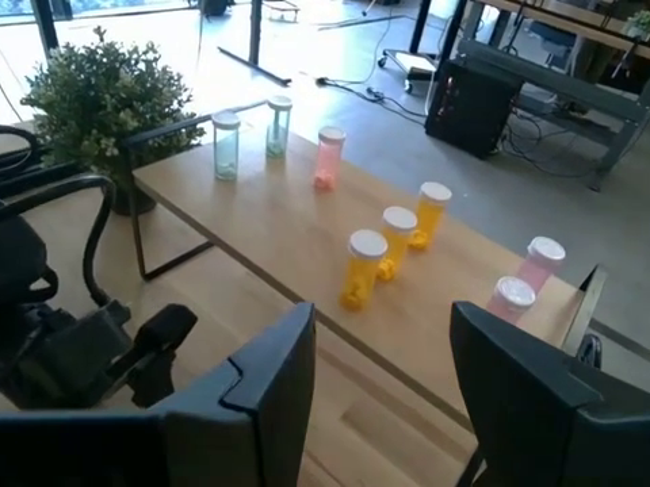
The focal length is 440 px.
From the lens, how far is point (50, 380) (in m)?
0.284

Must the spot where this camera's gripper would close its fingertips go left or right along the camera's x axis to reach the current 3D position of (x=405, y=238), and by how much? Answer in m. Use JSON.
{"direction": "right", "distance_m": 0.046}

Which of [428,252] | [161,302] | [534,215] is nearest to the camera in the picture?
[428,252]

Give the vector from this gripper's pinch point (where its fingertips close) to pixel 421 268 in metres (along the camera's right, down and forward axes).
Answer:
(0.070, 0.003, 0.279)

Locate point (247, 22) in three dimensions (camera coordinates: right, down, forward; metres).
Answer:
(-0.647, -1.852, 3.697)

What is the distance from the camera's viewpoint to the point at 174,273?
0.539 meters

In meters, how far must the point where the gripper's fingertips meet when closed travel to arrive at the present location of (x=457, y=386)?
0.220

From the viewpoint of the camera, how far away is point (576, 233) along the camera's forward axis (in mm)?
2252

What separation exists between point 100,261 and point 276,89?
8.804ft

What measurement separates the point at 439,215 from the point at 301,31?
3952 mm

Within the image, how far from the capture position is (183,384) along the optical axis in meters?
0.432

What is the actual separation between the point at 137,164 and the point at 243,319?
20.4 cm

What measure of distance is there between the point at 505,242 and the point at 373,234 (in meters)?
1.969

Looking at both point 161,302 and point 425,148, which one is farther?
point 425,148

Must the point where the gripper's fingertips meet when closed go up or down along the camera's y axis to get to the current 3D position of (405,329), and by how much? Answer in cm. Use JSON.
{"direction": "down", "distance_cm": 4.7}

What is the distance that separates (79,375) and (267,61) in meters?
3.365

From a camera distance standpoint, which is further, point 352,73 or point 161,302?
point 352,73

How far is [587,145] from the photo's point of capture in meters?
3.136

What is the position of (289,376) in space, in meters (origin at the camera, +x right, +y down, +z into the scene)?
(-0.006, 0.022, 0.074)

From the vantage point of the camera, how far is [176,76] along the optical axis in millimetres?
528

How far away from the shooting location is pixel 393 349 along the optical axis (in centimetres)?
31.6

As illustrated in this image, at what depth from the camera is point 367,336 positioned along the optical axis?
321mm

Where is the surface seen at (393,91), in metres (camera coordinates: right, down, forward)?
(0.506, -1.121, 3.208)

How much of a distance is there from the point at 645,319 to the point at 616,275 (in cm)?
27.7

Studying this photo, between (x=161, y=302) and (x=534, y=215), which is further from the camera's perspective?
(x=534, y=215)

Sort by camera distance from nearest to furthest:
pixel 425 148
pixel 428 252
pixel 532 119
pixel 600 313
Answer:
pixel 428 252 < pixel 600 313 < pixel 425 148 < pixel 532 119

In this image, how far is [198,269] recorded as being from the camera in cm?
55.1
